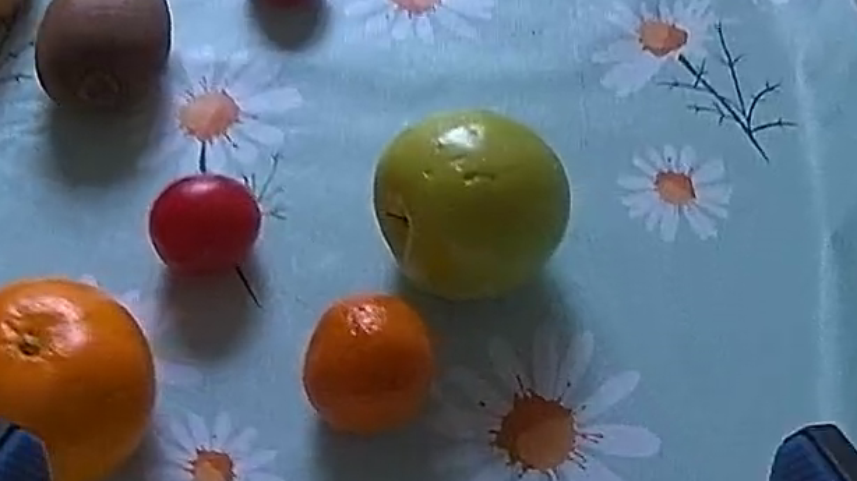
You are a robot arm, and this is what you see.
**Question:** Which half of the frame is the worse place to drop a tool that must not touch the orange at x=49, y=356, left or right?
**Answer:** Left

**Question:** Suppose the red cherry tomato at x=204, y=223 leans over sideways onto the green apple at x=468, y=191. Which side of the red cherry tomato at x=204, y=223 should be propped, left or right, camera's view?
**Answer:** Right

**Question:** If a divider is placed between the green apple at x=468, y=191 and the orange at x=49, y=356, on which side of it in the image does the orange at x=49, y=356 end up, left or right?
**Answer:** Left

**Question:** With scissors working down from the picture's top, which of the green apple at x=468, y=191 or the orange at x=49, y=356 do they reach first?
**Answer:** The green apple

